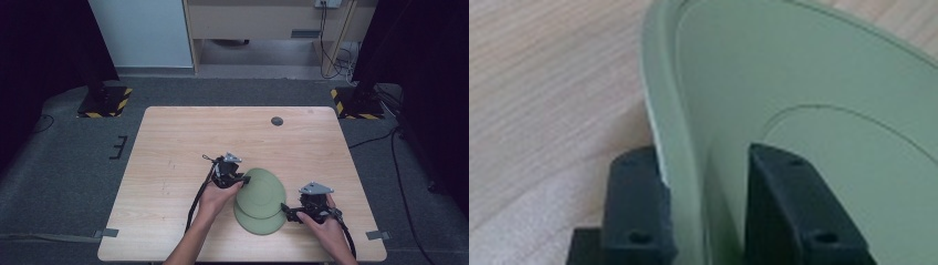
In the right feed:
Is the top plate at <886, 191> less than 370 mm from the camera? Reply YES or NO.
YES
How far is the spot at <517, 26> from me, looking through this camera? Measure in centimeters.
The camera is 17.1 cm from the spot at <517, 26>.
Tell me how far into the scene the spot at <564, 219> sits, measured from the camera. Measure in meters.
The spot at <564, 219> sits about 0.147 m away.
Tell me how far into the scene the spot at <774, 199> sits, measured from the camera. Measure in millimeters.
The camera is 92 mm from the spot at <774, 199>.
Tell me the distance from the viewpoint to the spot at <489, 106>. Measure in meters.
0.156 m, roughly.
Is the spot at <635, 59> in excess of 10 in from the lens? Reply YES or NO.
NO
